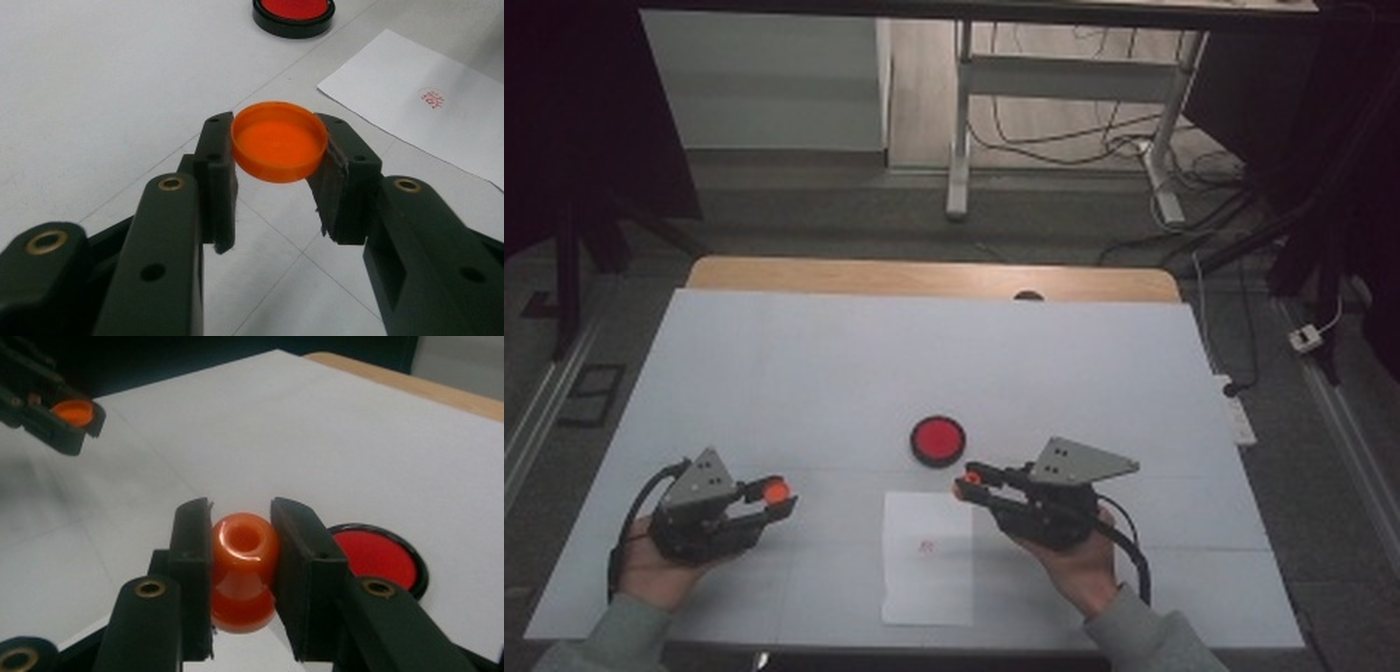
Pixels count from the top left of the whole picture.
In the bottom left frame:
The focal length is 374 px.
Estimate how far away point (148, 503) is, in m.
0.31
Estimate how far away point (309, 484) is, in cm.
30.7
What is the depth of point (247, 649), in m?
0.20
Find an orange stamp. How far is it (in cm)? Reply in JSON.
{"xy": [244, 561], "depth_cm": 8.2}
